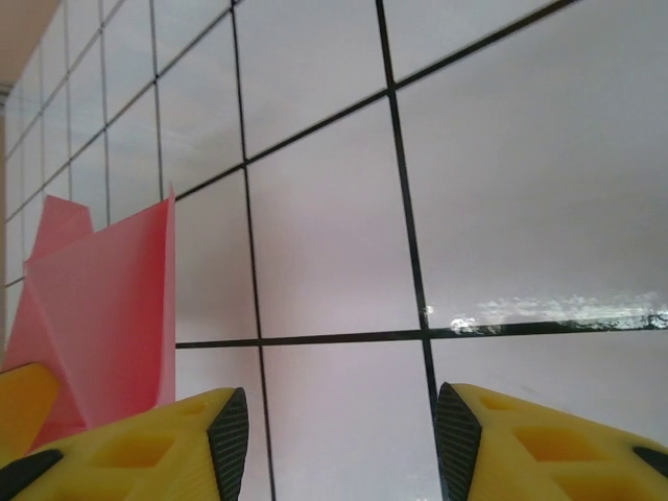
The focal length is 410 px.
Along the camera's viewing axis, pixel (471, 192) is 5.8 in out.
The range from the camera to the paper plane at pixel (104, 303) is 6.8 in.
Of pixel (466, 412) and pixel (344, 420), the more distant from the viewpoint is pixel (344, 420).
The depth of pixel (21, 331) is 6.6 in.
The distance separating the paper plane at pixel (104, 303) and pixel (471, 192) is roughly 6.0 in.
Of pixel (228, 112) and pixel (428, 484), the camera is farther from pixel (228, 112).
